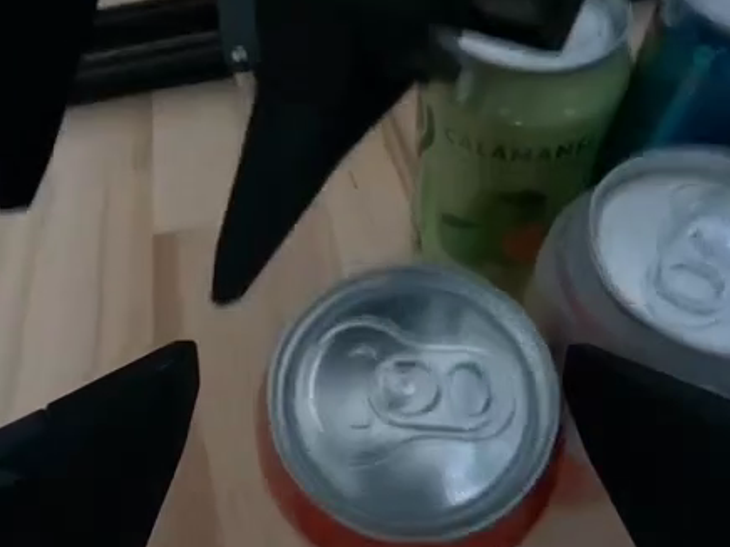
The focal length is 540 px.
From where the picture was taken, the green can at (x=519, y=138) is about 6.4 inches away.
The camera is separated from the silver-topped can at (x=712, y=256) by 4.6 inches.
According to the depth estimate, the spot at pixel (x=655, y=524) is 3.3 inches from the camera.
